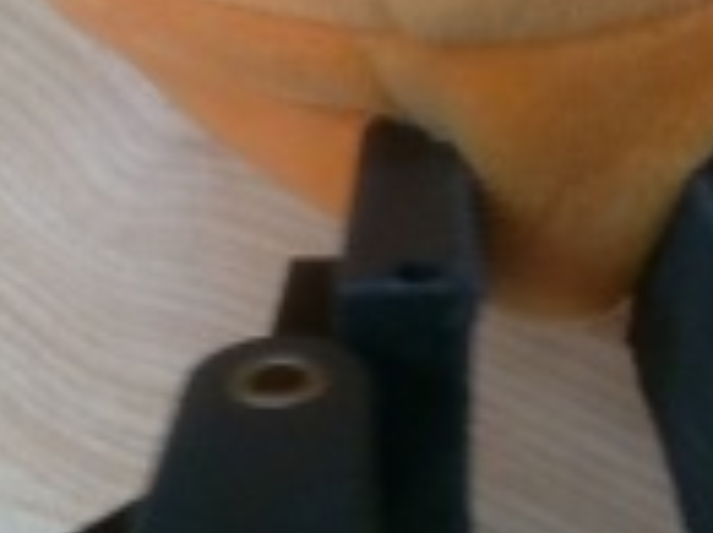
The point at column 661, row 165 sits 8.8 centimetres from the camera.
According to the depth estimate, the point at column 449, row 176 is 8.8 centimetres from the camera.
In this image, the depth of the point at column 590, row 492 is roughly 13.9 centimetres.
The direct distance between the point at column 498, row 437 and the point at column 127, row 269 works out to 5.4 centimetres.
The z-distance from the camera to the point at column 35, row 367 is 15.7 centimetres.
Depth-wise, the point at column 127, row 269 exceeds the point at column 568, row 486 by 2.1 centimetres.
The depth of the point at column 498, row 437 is 14.3 centimetres.
